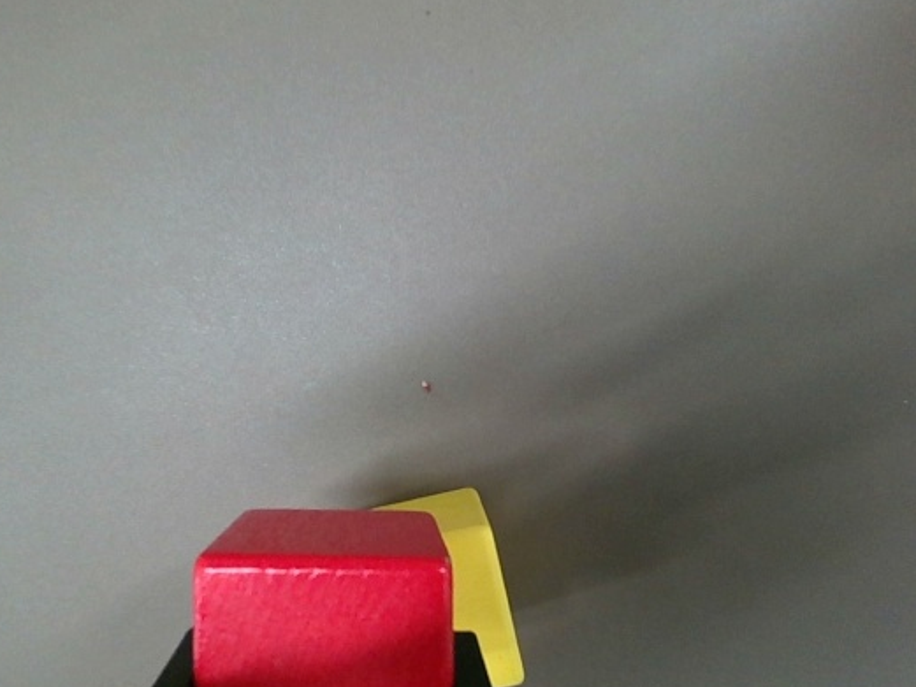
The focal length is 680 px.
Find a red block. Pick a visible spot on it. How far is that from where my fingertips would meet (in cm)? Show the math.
Where the fingertips would meet: at (330, 665), depth ≈ 16.4 cm
Red block: at (322, 607), depth ≈ 13.0 cm
Ahead = object depth − fingertip depth = 13.0 − 16.4 = -3.4 cm
Right of the fingertips ≈ 0.1 cm
Down from the fingertips ≈ -2.4 cm
Total distance = √(ahead² + right² + down²) = √((-3.4)² + 0.1² + (-2.4)²) = 4.2 cm
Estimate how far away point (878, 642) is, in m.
0.243
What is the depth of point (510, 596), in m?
0.247
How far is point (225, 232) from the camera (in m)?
0.236
